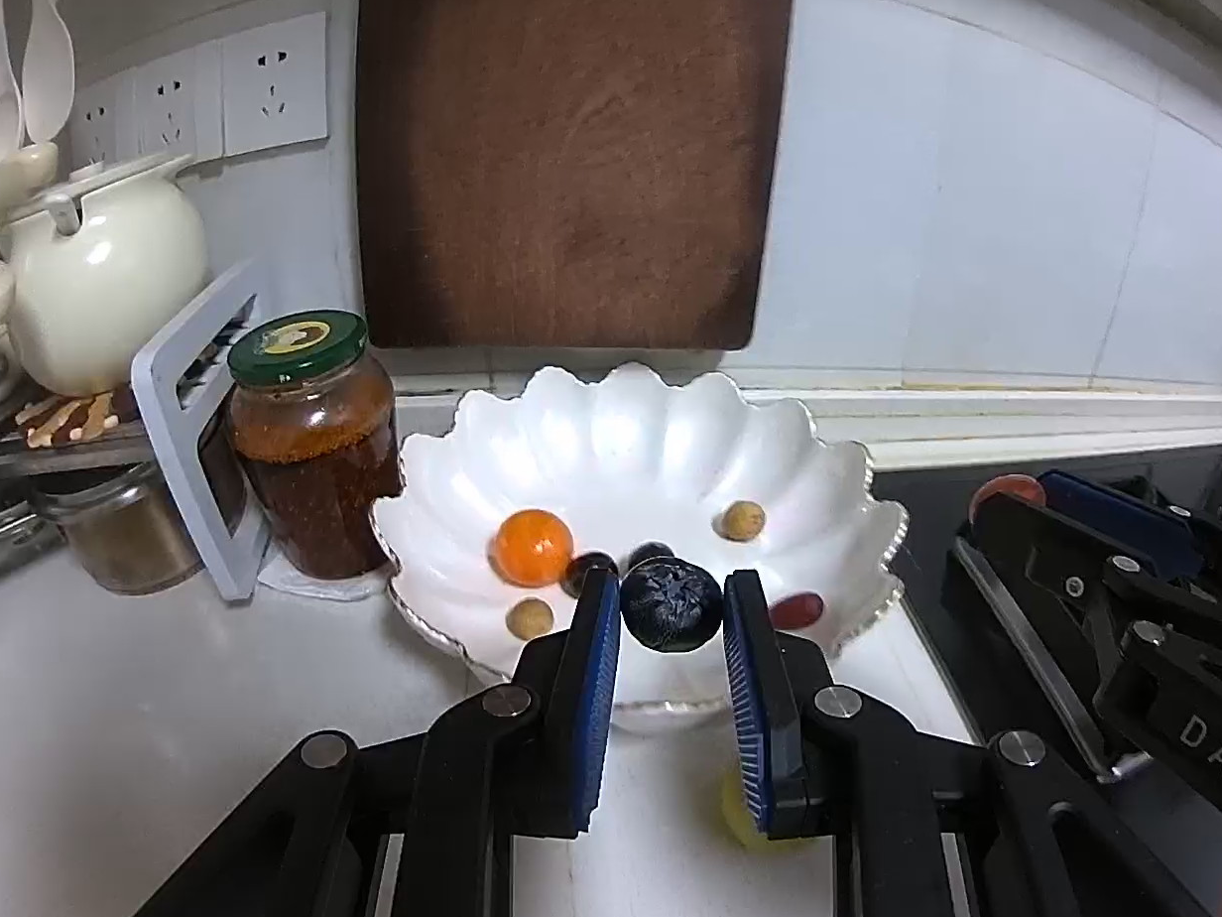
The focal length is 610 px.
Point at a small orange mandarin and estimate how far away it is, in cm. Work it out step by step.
Position in the image: (535, 548)
Edge pixels: (515, 586), (547, 511)
Size in the image = √((547 - 515)² + (586 - 511)²) = 82 px
Actual size ≈ 4.5 cm
Distance = focal length · actual size / size in the image = 610 · 4.5 / 82 = 33.5 cm
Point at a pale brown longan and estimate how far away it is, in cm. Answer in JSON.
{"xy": [740, 519], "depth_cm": 37.1}
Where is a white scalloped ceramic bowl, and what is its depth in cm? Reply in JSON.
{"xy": [638, 432], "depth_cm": 43.8}
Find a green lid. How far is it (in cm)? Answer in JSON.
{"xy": [298, 349], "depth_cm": 27.1}
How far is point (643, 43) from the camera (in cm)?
30.9
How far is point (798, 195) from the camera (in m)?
0.404
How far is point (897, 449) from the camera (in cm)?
50.0
